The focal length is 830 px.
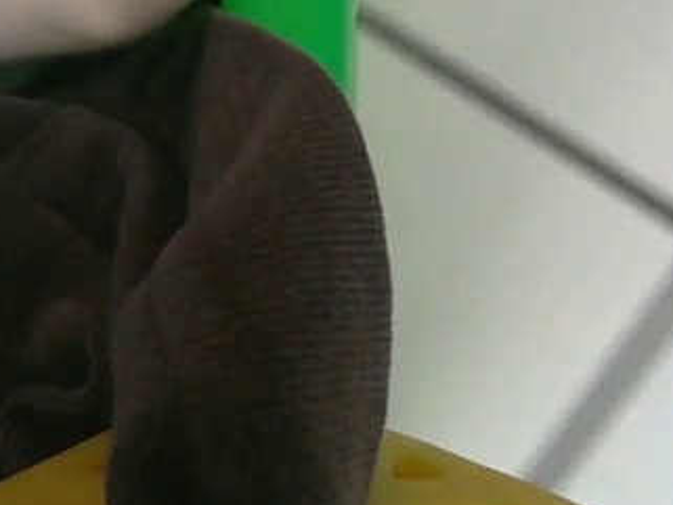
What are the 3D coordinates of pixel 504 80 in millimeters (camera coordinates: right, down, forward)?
(36, -37, 182)

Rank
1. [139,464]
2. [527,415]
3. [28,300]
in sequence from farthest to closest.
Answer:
[527,415] > [28,300] > [139,464]

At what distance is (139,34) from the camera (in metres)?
0.131

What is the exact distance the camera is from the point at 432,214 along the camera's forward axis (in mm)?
181

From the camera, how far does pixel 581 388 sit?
175mm

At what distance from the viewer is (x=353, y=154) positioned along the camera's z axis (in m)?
0.080

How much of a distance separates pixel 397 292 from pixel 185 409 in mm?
117

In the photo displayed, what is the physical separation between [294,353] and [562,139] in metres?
0.127

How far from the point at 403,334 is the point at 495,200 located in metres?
0.034

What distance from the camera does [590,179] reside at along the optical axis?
0.586ft

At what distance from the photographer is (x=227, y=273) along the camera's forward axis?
70 mm

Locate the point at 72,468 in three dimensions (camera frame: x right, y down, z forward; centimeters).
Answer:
(-2.5, 2.1, 7.9)

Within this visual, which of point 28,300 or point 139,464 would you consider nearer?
point 139,464

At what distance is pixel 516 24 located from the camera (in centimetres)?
18.3

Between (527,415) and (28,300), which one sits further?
(527,415)

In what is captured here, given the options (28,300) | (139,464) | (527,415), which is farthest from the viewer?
(527,415)

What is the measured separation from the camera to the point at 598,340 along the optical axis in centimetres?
17.6

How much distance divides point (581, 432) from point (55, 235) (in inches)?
4.41

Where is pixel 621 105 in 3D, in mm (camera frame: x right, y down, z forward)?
(59, -31, 179)

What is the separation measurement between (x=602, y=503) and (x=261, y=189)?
12.6 centimetres

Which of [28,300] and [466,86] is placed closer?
[28,300]

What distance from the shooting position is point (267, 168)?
0.077 m

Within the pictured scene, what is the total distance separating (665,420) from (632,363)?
1.2 cm
